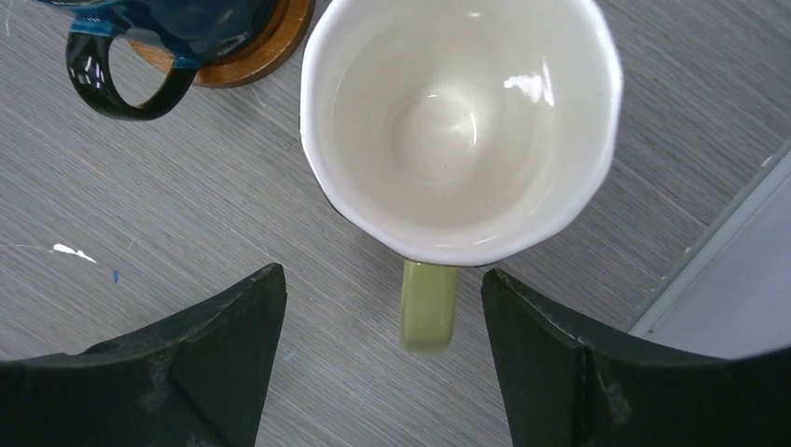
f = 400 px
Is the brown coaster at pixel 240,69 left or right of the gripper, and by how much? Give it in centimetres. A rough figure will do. 8 centimetres left
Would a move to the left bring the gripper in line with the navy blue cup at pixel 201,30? yes
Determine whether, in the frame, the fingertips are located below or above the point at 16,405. above
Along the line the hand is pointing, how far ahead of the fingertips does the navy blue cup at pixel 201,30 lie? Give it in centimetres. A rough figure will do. ~9 centimetres
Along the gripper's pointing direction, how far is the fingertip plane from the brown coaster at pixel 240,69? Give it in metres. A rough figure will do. ~0.12 metres
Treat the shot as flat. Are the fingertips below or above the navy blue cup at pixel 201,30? below
